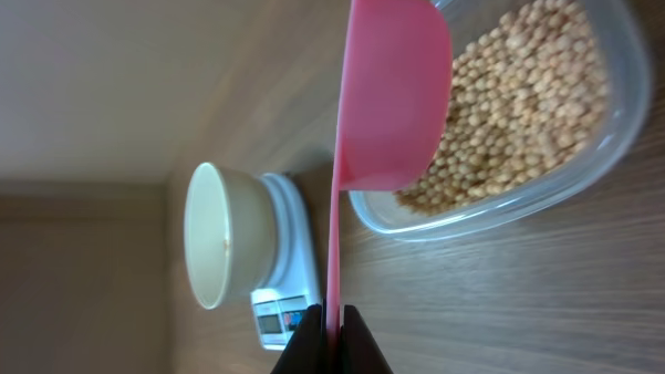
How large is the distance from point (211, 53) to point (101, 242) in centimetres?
72.1

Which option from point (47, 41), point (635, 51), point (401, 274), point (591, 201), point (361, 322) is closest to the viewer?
point (361, 322)

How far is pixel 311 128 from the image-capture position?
1.393 ft

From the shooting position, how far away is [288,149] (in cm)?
47.0

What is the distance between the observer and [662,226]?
0.167m

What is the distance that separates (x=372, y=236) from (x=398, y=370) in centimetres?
11.6

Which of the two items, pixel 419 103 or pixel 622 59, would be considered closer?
pixel 419 103

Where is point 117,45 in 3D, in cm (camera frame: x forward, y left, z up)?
(57.1, 34.2, 22.5)

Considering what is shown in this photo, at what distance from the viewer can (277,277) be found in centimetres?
41.0

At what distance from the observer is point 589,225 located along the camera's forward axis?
0.191 meters

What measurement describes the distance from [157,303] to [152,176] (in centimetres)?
38.0

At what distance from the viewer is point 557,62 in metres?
0.175

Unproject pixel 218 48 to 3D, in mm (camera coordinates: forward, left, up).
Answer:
(615, 195, 238)

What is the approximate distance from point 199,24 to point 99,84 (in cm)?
24.6

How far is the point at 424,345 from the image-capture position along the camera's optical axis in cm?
28.0

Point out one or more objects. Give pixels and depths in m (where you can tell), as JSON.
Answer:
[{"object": "scoop", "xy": [387, 93], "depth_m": 0.096}, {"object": "tub", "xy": [559, 158]}]

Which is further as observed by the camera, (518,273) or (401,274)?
(401,274)

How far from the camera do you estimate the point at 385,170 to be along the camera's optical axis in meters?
0.103
